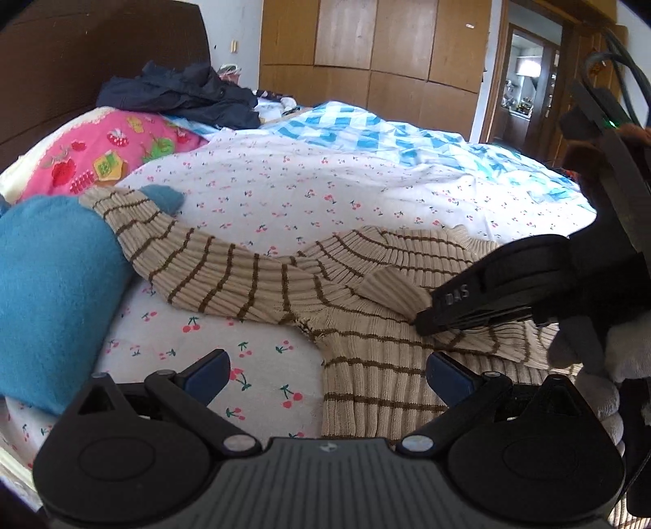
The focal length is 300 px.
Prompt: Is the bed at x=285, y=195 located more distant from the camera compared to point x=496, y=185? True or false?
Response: false

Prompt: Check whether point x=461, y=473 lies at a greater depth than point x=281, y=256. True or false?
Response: false

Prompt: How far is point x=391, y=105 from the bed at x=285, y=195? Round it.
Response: Around 204 cm, point to point.

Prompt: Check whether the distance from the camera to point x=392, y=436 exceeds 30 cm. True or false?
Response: false

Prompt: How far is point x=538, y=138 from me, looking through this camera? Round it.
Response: Roughly 281 cm from the viewpoint.

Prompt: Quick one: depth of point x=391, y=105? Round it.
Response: Looks like 197 cm.

